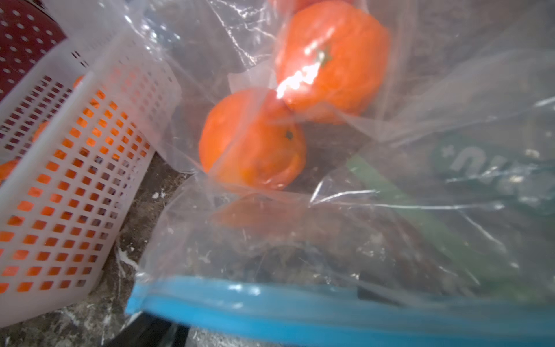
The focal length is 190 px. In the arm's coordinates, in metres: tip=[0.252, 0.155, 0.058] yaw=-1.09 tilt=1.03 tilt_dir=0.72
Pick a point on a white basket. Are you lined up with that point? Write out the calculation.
White basket: at (78, 175)
Where the gripper would land, going straight down: (304, 286)
Error right in the image ≈ -0.186 m
Error up in the image ≈ 0.080 m
Image right, in the arm's axes = (cos(yaw), sin(yaw)) = (cos(-1.09), sin(-1.09)) = (0.462, -0.887)
Image up, in the arm's axes = (-sin(yaw), cos(yaw)) = (0.887, 0.462)
Move = error right · image right + error up · image up = -0.186 · (0.462, -0.887) + 0.080 · (0.887, 0.462) = (-0.015, 0.202) m
Goal = tip + move = (0.252, 0.155) + (-0.015, 0.202) = (0.237, 0.357) m
Length of the move = √((-0.015)² + 0.202²) = 0.203 m
Lined up (within 0.02 m)? 0.203 ≥ 0.02, so no
